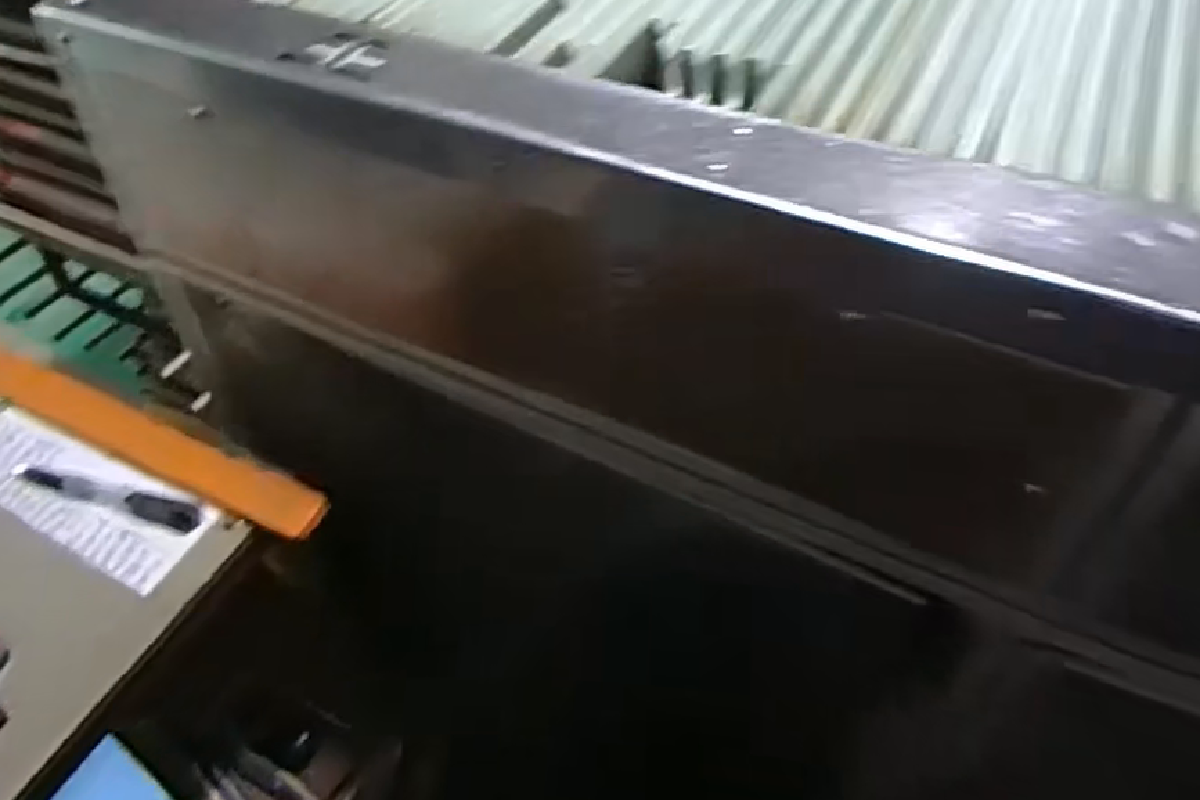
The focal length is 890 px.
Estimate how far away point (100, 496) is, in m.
0.563
